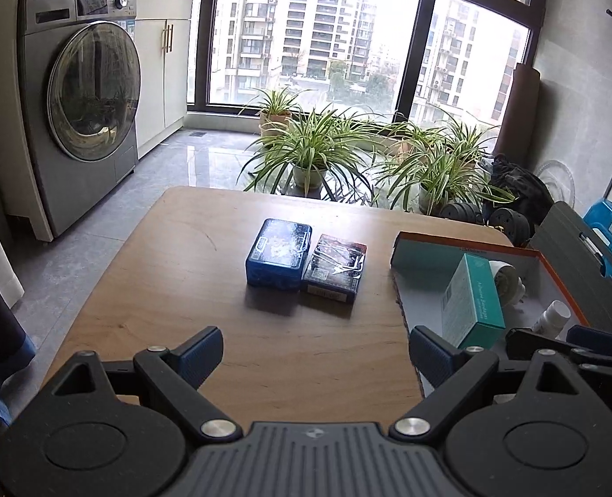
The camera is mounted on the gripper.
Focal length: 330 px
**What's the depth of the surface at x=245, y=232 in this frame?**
41.6 cm.

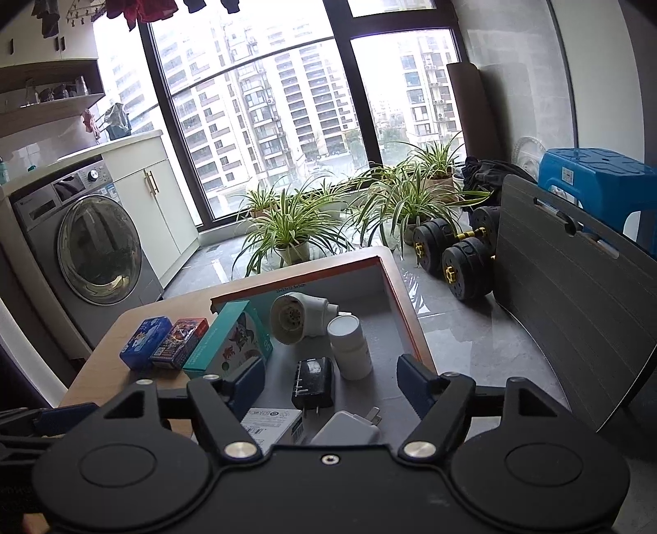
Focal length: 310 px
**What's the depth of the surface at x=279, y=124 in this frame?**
165.9 cm.

